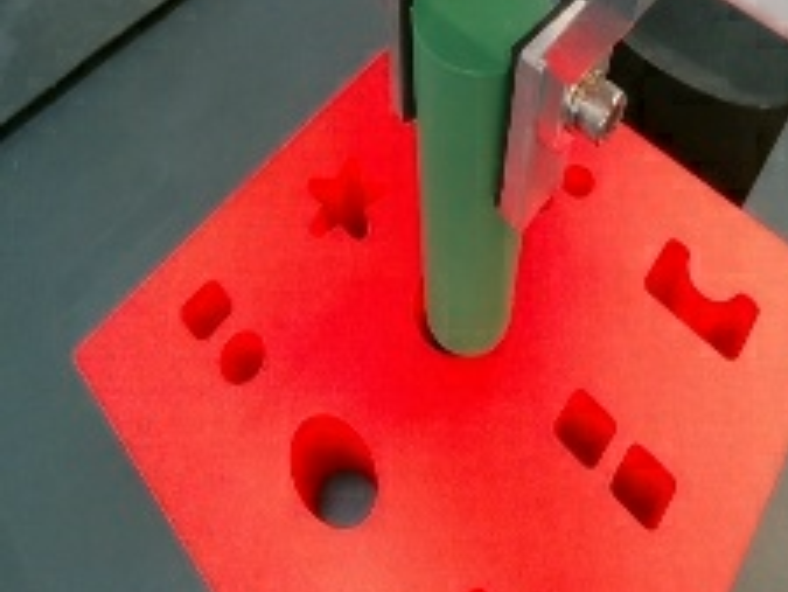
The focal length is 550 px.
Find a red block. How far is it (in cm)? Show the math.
Pixel: (593, 488)
Edge pixels: (148, 284), (750, 533)
Size in the image = √((750 - 148)² + (533 - 284)²) = 651 px
Real size ≈ 24.4 cm
Depth = focal length × real size / size in the image = 550 × 24.4 / 651 = 20.6 cm
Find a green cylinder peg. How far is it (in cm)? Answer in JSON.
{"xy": [467, 19], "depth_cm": 12.3}
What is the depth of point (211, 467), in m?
0.200
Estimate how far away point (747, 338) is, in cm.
21.7
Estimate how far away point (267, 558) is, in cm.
18.6
